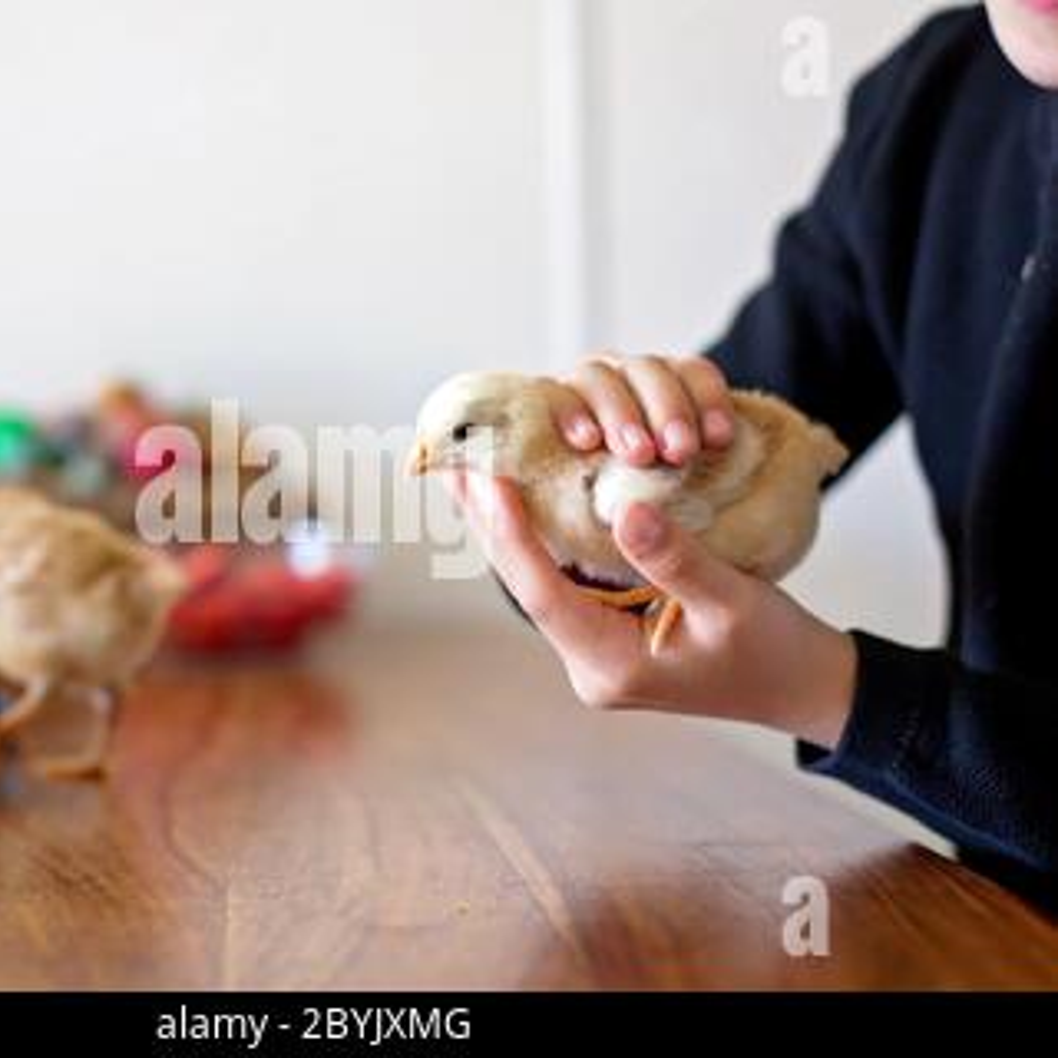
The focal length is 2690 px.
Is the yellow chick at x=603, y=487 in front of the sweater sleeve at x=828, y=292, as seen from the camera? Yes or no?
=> Yes.
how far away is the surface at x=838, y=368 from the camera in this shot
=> Approx. 1005 millimetres.
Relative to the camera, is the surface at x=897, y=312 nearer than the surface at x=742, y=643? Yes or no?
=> No.
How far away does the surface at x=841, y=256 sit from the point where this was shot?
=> Approx. 1001 millimetres.
